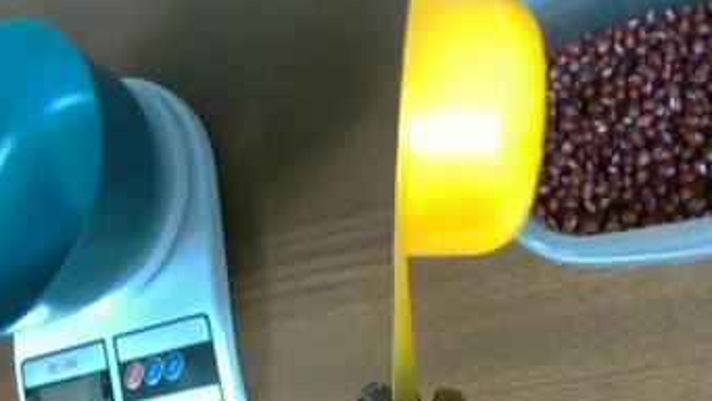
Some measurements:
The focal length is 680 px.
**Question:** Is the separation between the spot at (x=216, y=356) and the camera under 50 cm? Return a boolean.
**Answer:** True

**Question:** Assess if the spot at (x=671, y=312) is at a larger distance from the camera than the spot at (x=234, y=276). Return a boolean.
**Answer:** False

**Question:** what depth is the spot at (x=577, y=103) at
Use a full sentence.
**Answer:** Measured from the camera, the spot at (x=577, y=103) is 28.9 cm away.

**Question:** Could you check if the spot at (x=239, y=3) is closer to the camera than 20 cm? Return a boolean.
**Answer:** False

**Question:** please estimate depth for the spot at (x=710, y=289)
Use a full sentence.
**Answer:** The estimated depth of the spot at (x=710, y=289) from the camera is 28.9 cm.

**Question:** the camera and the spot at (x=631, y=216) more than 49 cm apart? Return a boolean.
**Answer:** False

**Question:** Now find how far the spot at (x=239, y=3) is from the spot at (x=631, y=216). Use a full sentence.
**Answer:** A string stretched from the spot at (x=631, y=216) to the spot at (x=239, y=3) would measure 29.1 cm.

